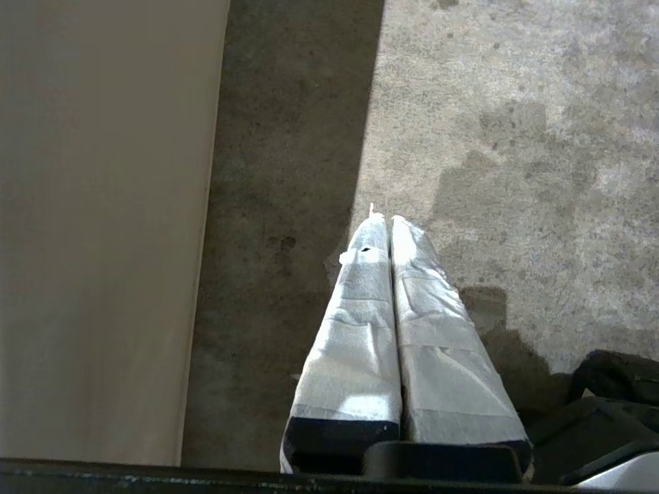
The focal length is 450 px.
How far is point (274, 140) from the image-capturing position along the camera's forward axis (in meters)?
0.528

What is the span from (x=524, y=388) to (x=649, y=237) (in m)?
0.243

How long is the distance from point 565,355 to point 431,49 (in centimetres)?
41.1

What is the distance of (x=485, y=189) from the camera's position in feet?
1.727

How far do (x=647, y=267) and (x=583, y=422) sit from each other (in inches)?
11.00

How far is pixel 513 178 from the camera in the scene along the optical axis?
523 mm

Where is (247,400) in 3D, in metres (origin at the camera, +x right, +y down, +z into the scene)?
(-0.107, 0.201, 0.581)

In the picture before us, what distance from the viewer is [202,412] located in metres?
0.585

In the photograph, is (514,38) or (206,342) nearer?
(514,38)

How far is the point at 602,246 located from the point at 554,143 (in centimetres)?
14.1

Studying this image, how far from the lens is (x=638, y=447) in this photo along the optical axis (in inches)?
12.05

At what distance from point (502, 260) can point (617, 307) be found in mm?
160

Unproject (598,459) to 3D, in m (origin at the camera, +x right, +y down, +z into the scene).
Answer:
(0.198, 0.157, 0.316)

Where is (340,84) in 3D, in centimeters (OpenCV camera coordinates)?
(1.3, -18.7, 51.6)

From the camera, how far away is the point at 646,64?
49.8 cm

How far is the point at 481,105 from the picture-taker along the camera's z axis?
513 millimetres

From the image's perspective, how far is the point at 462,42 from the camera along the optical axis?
0.504m

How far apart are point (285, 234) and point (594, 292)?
15.32 inches

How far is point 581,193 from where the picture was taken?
20.56 inches
